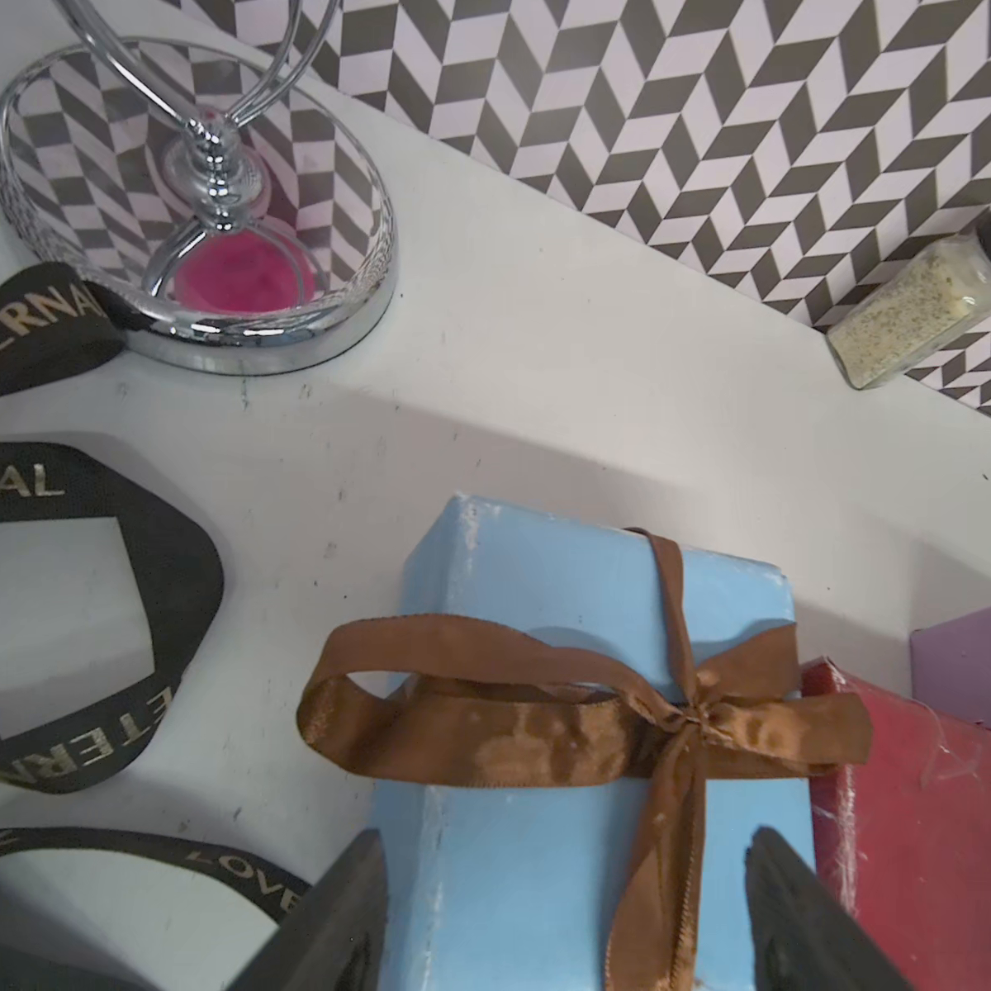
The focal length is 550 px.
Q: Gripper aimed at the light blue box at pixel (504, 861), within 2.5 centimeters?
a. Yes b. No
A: b
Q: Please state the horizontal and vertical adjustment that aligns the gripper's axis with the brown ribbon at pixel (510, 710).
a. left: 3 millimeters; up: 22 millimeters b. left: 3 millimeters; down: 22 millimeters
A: b
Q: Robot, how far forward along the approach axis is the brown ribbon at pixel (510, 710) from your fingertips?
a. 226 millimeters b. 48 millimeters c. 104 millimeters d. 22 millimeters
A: b
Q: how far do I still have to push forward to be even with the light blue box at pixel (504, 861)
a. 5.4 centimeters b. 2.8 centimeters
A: b
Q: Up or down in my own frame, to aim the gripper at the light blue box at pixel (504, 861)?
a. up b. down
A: b
